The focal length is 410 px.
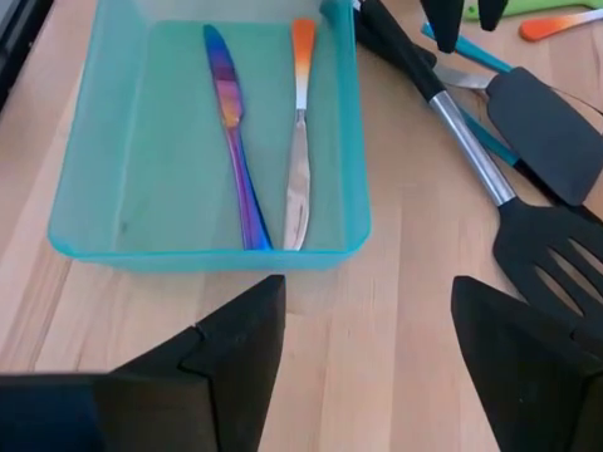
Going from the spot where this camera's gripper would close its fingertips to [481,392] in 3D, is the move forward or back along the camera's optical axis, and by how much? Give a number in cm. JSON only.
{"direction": "back", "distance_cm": 2.1}

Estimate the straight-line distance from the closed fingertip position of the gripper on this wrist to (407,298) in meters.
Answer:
0.201

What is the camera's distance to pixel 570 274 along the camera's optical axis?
28.9 centimetres

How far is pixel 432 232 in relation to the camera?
0.315 metres

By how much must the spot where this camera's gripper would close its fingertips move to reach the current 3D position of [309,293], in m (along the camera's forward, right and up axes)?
(0.190, -0.013, -0.031)

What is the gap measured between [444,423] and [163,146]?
0.295 metres

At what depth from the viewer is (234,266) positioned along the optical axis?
0.294 m

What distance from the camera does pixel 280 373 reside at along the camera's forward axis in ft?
0.914

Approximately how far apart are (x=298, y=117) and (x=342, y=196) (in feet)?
0.262

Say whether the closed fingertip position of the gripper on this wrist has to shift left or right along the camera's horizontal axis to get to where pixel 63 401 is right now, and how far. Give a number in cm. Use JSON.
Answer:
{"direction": "left", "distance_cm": 4.0}

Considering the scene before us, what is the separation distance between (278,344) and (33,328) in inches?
10.32

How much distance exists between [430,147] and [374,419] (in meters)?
0.219

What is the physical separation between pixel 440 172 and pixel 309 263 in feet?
0.462

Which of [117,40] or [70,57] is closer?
[117,40]

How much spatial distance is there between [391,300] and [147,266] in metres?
0.174

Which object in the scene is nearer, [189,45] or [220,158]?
[220,158]

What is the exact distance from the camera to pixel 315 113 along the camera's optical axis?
1.153 ft

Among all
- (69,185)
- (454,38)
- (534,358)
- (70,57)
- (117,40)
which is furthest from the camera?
(70,57)

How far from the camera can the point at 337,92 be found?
0.359 m

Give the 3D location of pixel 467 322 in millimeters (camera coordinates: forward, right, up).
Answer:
(93, 39, -23)

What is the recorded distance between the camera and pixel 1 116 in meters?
0.347

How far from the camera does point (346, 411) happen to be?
0.888 feet

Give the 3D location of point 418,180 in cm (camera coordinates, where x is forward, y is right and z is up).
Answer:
(33.1, 9.8, 3.8)

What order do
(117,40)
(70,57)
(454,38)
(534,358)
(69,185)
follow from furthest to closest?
(70,57) → (117,40) → (454,38) → (69,185) → (534,358)

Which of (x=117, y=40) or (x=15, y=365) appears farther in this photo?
(x=117, y=40)

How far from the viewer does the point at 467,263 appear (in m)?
0.307

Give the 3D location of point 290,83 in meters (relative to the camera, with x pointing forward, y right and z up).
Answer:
(0.362, -0.009, 0.126)
